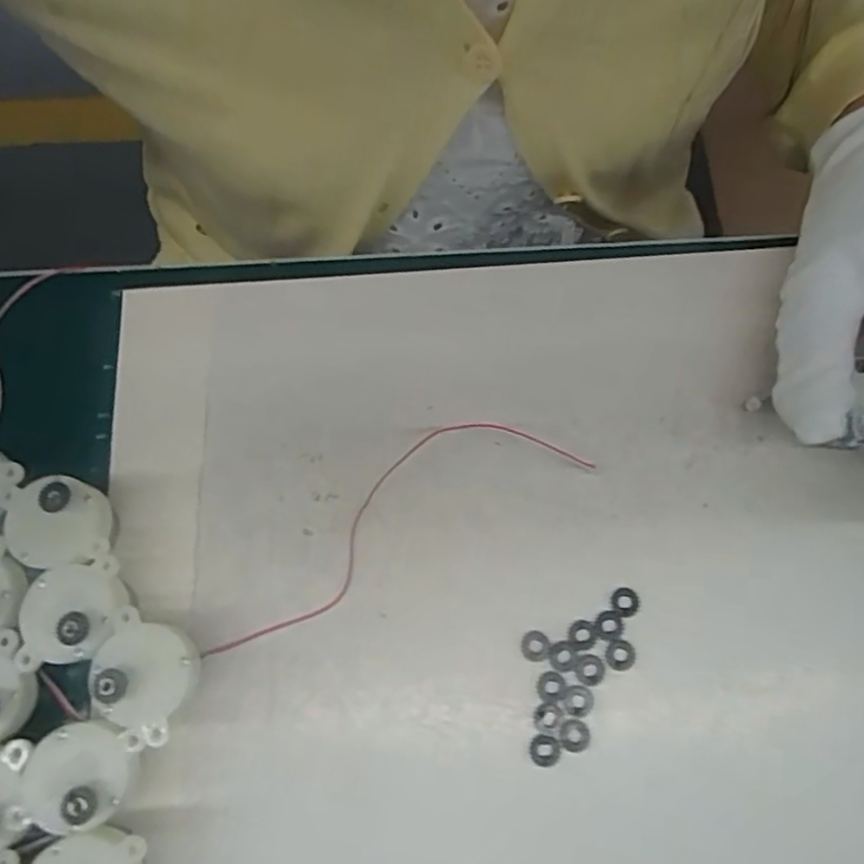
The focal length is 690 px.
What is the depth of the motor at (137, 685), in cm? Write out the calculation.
Edge pixels: (187, 637), (130, 748)
Physical size ≈ 4.3 cm
Size in the image = √((187 − 130)² + (748 − 637)²) = 125 px
Distance from the camera = focal length × physical size ÷ size in the image = 690 × 4.3 ÷ 125 = 23.7 cm
